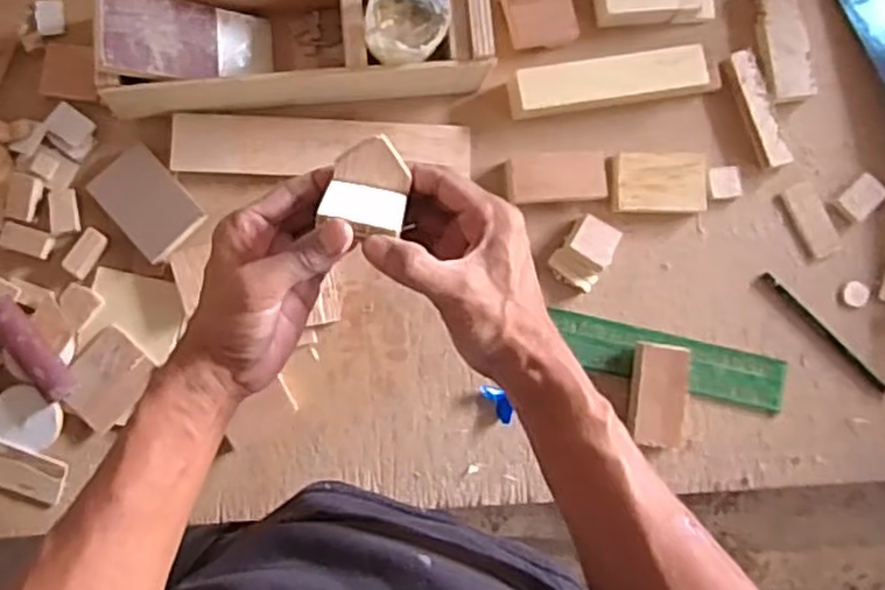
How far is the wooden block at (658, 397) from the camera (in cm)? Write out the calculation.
Endpoints: (661, 344), (656, 452)
Actual span ≈ 9.1 cm
Apparent span = √((661 − 656)² + (452 − 344)²) = 108 px
Focal length ≈ 770 px
Distance from the camera = focal length × actual span / apparent span = 770 × 9.1 / 108 = 64.9 cm
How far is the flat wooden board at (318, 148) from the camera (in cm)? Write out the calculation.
Endpoints: (169, 144), (470, 152)
Actual span ≈ 26.5 cm
Apparent span = √((470 − 169)² + (152 − 144)²) = 301 px
Distance from the camera = focal length × actual span / apparent span = 770 × 26.5 / 301 = 67.8 cm
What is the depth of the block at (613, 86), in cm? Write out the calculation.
Endpoints: (509, 97), (711, 67)
Actual span ≈ 18.1 cm
Apparent span = √((711 − 509)² + (97 − 67)²) = 204 px
Distance from the camera = focal length × actual span / apparent span = 770 × 18.1 / 204 = 68.3 cm
